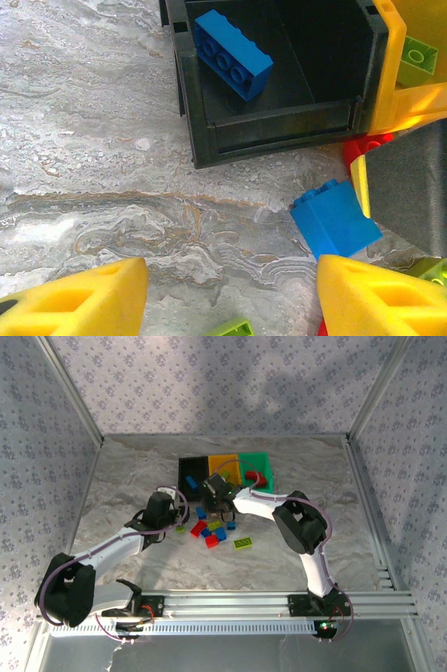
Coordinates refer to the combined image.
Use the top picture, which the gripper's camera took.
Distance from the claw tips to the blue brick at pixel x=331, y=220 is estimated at 0.090 metres.
